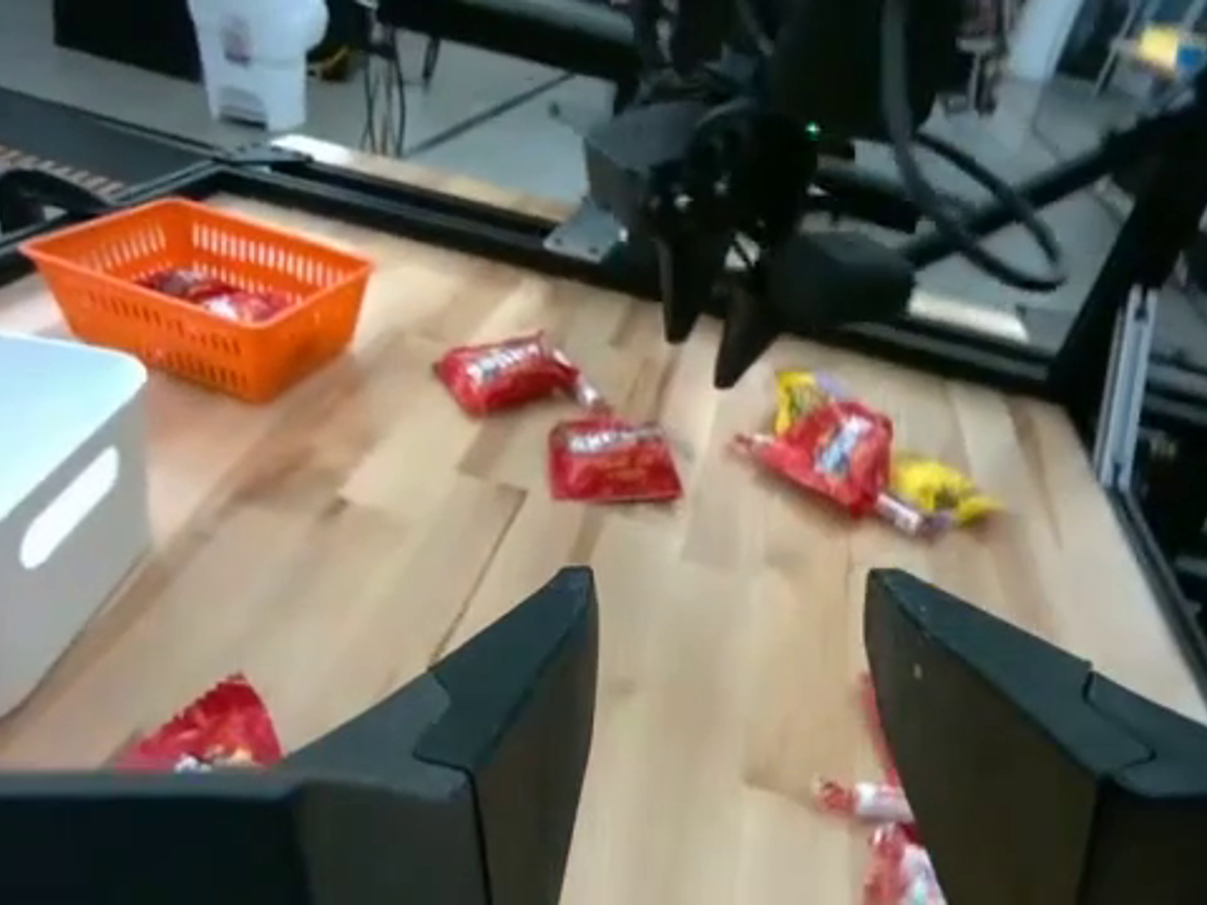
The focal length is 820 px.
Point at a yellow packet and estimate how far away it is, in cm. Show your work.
Pixel: (931, 486)
Edges: (890, 471), (991, 512)
Apparent size = √((991 − 890)² + (512 − 471)²) = 109 px
Physical size ≈ 6.4 cm
Distance = focal length × physical size / apparent size = 820 × 6.4 / 109 = 48.1 cm
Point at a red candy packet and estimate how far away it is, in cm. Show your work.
Pixel: (612, 466)
Edges: (549, 458), (672, 458)
Apparent size = 672 − 549 = 123 px
Physical size ≈ 7.0 cm
Distance = focal length × physical size / apparent size = 820 × 7.0 / 123 = 46.7 cm
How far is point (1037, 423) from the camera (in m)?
0.627
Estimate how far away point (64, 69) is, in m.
3.517
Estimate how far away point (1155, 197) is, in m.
0.566
